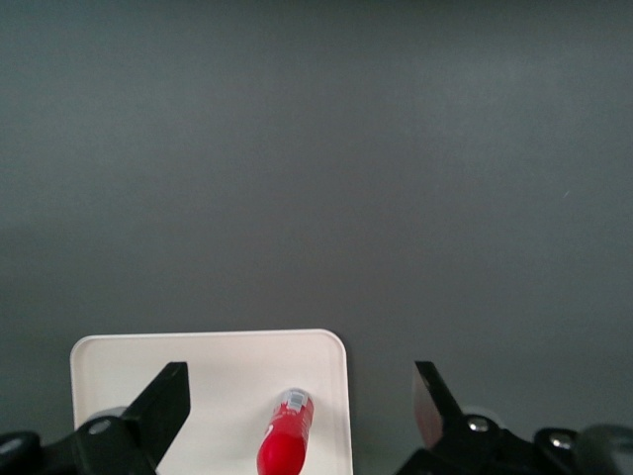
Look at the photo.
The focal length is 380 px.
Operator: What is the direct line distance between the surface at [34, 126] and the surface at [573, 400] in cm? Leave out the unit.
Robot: 80.3
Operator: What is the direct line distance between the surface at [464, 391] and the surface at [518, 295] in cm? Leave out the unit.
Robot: 14.5
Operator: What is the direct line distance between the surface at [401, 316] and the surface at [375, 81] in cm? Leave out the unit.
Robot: 30.3
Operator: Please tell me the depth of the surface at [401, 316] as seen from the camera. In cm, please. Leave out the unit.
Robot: 49.8
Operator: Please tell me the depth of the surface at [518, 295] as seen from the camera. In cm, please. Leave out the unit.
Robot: 48.8
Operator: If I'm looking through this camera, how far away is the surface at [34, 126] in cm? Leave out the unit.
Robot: 51.0
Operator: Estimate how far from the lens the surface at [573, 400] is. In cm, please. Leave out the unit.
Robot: 49.2
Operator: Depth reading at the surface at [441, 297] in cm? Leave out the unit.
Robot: 49.4
